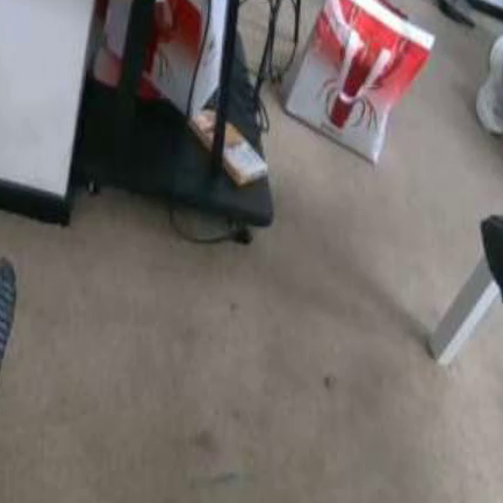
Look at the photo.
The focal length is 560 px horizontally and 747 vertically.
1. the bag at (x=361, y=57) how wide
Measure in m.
0.27
